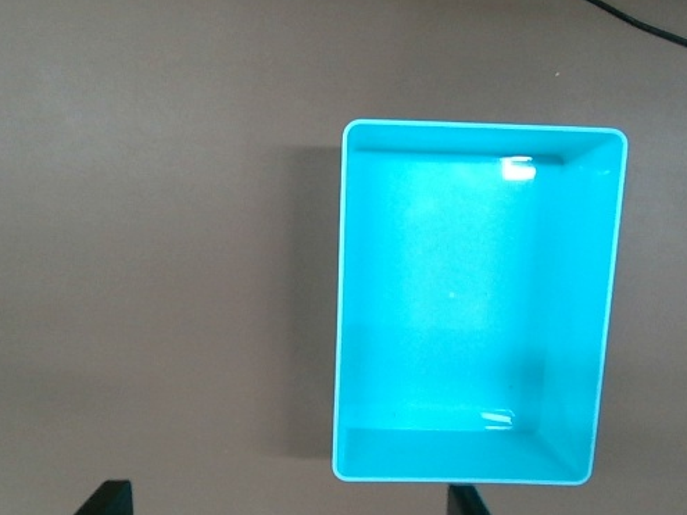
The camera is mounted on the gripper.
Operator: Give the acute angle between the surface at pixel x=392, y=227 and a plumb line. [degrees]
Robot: 90°
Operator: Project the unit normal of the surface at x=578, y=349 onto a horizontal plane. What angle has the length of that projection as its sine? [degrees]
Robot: 84°
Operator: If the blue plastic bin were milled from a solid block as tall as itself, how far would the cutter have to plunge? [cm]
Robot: 9.6 cm
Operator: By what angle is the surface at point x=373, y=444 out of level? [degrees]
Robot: 88°
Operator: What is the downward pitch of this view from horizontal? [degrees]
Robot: 85°
